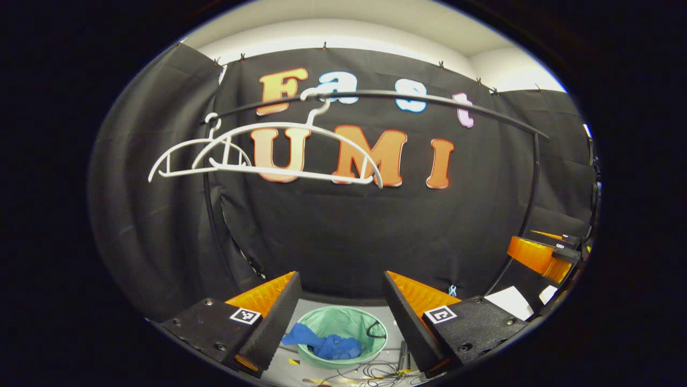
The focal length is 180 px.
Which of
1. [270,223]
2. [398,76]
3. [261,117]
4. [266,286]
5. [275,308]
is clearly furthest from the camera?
[270,223]

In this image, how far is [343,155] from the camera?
77.1cm

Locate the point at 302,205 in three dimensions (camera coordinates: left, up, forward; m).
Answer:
(0.207, -0.059, 0.871)

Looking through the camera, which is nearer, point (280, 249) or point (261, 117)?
point (261, 117)

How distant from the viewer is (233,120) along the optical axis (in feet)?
2.517

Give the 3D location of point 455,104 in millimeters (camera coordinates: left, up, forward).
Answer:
(-184, 169, 195)

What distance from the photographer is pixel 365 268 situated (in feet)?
3.128

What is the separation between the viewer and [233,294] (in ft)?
2.736

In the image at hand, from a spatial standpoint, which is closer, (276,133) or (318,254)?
(276,133)

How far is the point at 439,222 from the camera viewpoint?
0.818 m

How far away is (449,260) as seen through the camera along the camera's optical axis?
2.890 ft

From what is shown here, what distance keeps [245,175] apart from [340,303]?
121.6 centimetres

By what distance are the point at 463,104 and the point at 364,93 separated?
17.1 centimetres

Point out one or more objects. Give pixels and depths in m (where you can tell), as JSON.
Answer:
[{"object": "green laundry hamper", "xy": [344, 328]}, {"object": "blue clothes", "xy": [322, 343]}, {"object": "black rail", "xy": [377, 94], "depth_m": 0.231}]

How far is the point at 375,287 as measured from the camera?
3.294 feet

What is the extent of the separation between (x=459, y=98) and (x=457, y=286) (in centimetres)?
150.2

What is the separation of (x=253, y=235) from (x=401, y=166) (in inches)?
38.83

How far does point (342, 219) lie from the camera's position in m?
0.867
